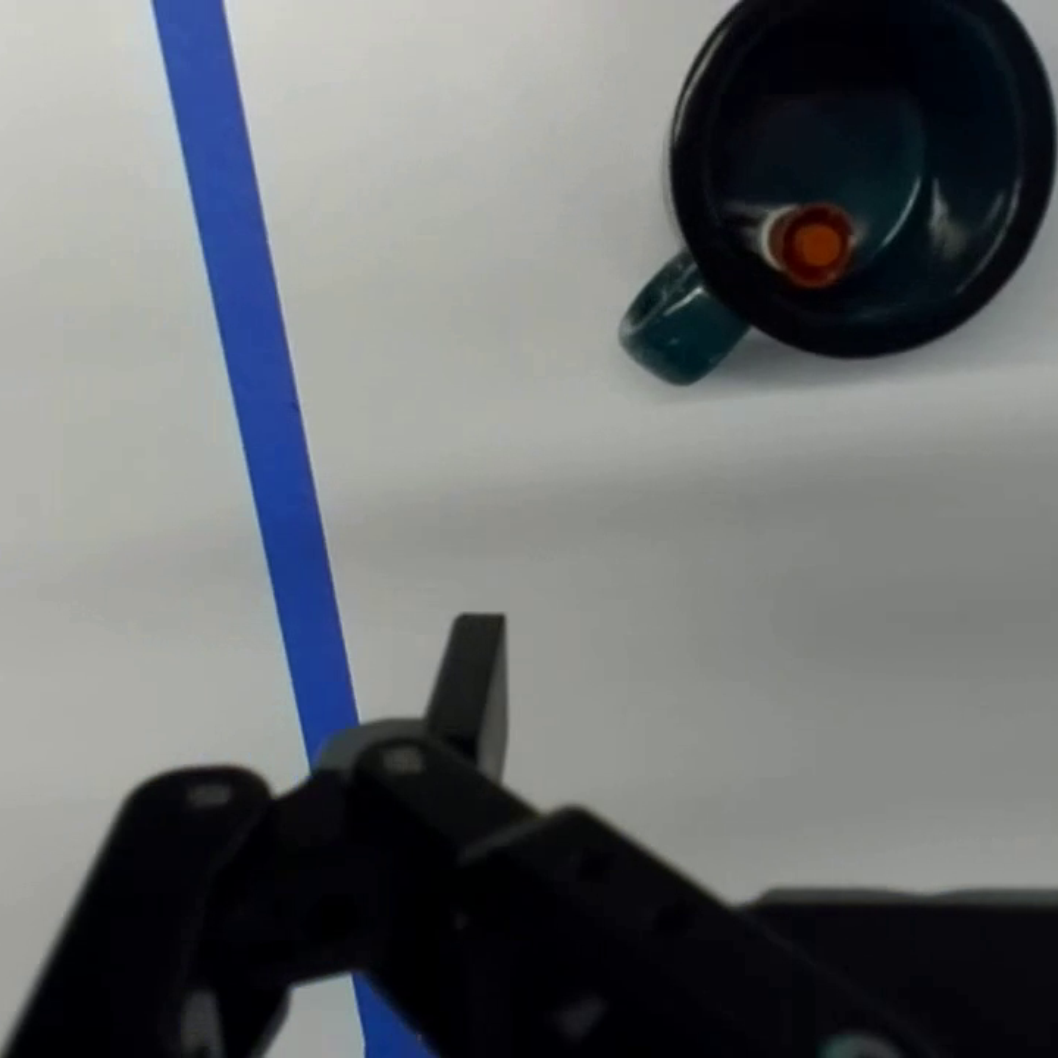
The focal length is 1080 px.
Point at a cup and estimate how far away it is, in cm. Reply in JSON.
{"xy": [864, 119], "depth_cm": 35.8}
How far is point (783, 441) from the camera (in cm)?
40.2
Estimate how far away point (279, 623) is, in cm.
42.4
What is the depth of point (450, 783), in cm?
11.1
